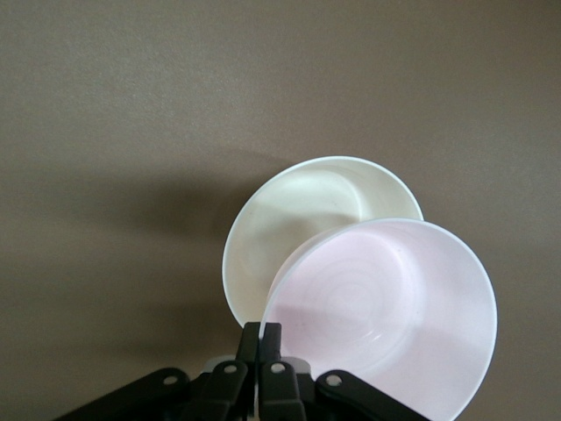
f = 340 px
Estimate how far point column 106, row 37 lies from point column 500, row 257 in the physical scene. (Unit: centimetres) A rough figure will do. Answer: 33 cm
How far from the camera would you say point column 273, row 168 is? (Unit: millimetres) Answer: 223 mm
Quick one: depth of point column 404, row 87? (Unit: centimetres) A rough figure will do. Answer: 23 cm
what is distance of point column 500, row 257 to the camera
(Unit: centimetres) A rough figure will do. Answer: 29 cm
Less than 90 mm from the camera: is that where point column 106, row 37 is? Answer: nope
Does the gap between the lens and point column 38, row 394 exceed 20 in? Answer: nope
